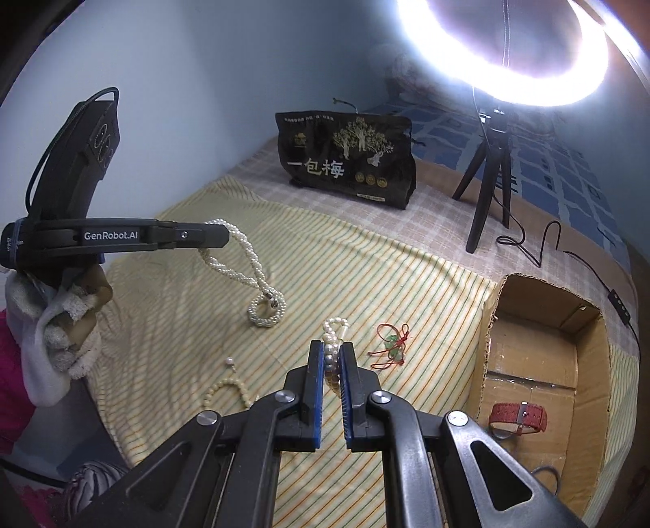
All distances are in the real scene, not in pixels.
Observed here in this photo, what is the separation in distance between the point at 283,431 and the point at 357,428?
2.3 cm

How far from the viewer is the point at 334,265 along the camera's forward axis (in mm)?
323

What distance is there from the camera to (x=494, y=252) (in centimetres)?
31.0

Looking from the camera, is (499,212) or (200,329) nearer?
(200,329)

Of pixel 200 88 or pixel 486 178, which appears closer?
pixel 486 178

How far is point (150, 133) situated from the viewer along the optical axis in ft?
1.127

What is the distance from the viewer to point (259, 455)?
0.171ft

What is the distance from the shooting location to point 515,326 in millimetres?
229

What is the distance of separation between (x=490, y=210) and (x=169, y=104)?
0.661 metres

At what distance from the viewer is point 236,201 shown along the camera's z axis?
43.9cm

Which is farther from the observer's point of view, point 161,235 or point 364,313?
point 364,313

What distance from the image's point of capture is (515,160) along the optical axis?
0.519 metres

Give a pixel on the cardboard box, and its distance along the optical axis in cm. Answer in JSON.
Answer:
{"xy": [488, 325], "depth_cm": 18.5}

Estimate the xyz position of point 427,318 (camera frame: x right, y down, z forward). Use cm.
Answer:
(11.3, 4.0, 26.4)

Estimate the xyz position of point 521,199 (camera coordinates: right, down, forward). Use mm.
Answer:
(397, -169, 374)

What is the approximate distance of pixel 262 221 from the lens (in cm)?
39.5

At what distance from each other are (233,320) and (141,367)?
0.531 ft

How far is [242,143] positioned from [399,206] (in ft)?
1.421
